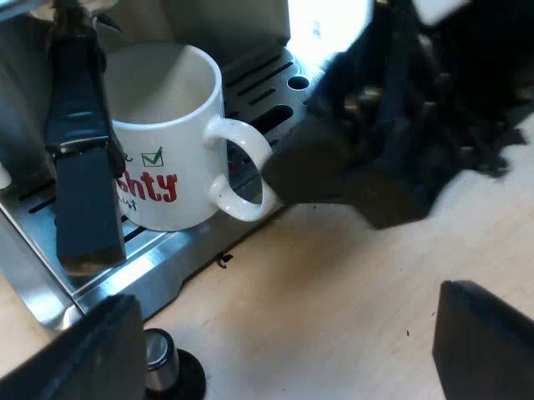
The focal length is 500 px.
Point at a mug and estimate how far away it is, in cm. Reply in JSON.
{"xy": [167, 137], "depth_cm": 27.5}
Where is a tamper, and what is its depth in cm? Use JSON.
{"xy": [163, 367], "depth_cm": 27.6}
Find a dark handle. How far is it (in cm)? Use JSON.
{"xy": [79, 167], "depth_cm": 18.8}
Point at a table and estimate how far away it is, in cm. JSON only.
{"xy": [334, 283], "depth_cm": 38.5}
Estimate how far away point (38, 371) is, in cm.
8.2
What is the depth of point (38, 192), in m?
0.361
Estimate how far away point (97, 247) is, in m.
0.168
